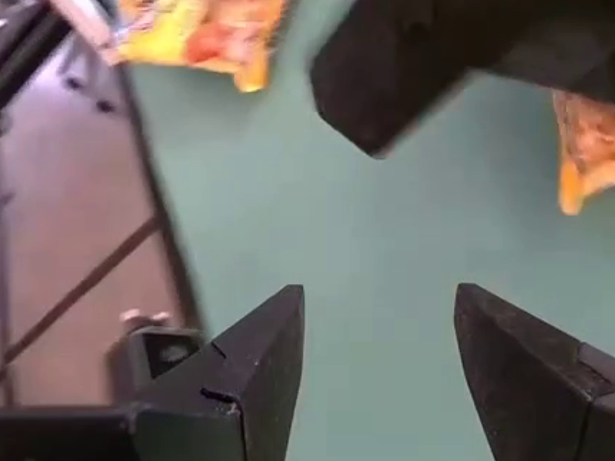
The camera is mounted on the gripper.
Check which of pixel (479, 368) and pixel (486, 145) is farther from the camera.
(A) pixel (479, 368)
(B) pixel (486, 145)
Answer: B
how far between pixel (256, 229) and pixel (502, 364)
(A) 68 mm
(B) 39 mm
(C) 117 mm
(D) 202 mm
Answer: D
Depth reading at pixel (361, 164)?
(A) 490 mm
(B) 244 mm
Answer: B
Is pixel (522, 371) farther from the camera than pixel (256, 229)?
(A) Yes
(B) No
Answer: B
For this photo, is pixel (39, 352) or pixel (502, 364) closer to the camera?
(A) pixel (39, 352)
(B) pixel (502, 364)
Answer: B
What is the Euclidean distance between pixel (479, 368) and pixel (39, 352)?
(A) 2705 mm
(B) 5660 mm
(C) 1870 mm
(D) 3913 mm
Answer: C
